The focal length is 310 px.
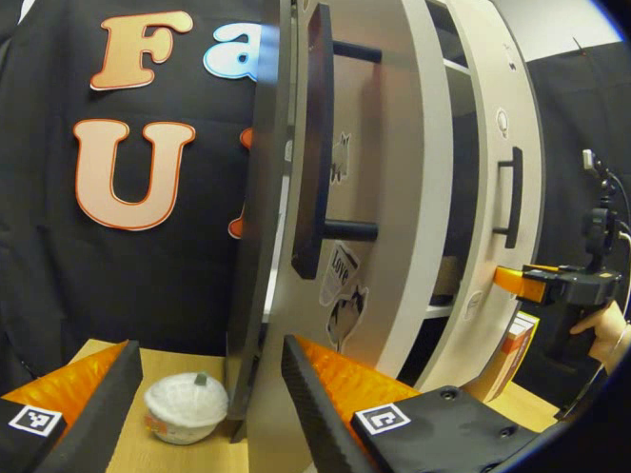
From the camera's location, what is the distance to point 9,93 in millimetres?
387

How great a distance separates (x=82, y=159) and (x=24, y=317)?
0.56m

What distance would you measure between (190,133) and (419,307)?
2.246 ft

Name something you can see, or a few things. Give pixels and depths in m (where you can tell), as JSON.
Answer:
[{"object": "cabinet", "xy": [260, 240]}, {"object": "white bowl", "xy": [185, 408], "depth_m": 0.366}]

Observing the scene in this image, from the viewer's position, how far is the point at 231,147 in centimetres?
67.0

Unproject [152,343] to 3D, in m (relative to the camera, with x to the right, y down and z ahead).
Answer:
(-0.434, 0.363, 0.732)

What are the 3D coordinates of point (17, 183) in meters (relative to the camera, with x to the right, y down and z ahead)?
(-0.726, -0.139, 0.473)

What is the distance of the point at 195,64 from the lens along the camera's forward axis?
606mm

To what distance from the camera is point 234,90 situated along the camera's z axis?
648mm

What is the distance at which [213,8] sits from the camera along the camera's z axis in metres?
0.60

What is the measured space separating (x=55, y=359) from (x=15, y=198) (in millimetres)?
618

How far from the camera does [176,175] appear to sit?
0.65 meters

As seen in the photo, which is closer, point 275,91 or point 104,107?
point 275,91

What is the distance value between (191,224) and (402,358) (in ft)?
2.15

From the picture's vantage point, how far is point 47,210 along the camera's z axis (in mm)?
556

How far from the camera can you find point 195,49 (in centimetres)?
59.9

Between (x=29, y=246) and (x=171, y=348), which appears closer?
(x=29, y=246)
